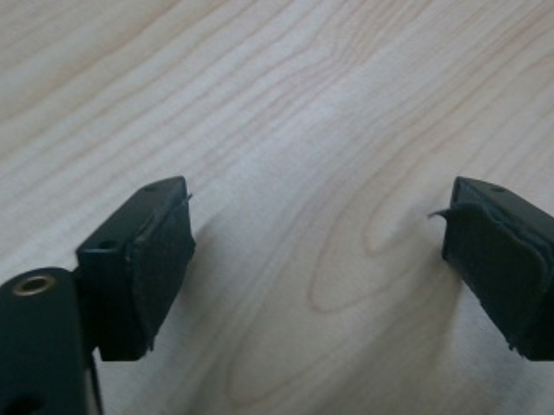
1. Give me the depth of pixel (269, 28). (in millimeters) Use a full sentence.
The range from the camera to pixel (269, 28) is 139 mm.
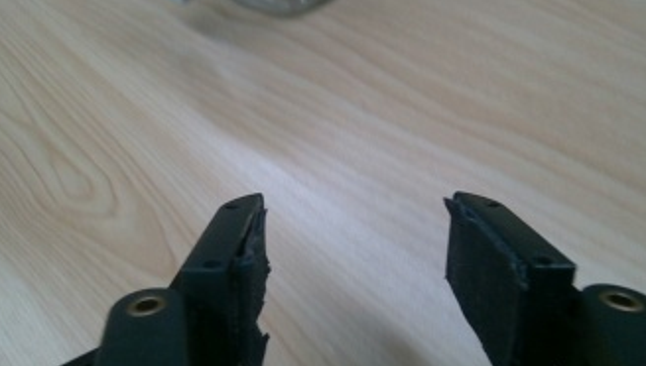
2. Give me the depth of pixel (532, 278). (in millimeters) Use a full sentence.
The range from the camera to pixel (532, 278) is 67 mm.
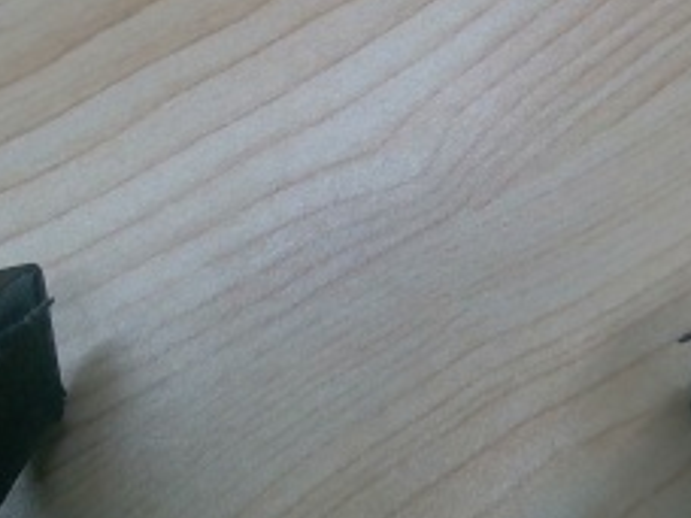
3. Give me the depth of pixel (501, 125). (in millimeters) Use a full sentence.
The range from the camera to pixel (501, 125) is 119 mm.
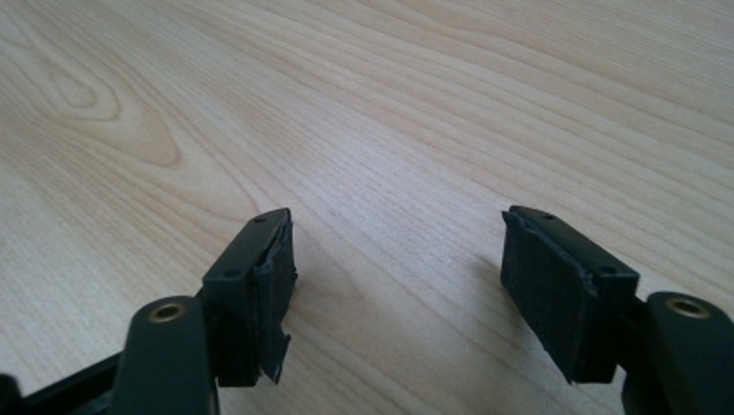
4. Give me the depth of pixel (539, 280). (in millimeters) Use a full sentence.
The range from the camera to pixel (539, 280) is 76 mm.
